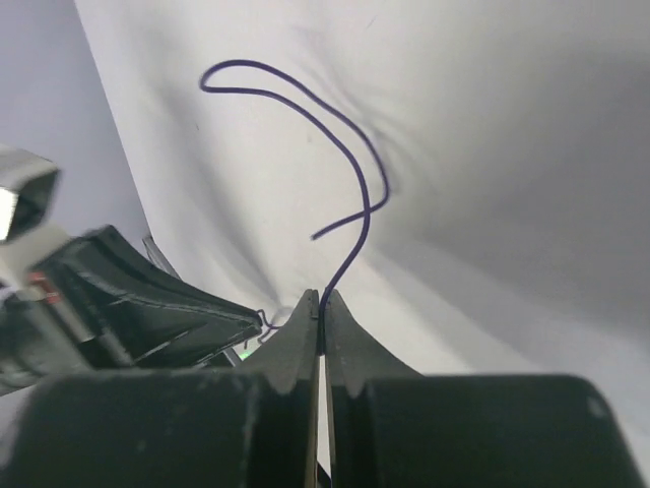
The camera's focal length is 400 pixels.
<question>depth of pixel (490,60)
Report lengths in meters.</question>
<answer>0.095</answer>
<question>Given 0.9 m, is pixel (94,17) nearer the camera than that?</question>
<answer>yes</answer>
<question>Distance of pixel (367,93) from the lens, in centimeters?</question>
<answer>13.2</answer>
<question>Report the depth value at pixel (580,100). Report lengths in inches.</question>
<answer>3.3</answer>
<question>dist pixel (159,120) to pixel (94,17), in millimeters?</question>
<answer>153</answer>
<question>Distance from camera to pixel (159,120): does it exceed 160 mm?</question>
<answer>yes</answer>
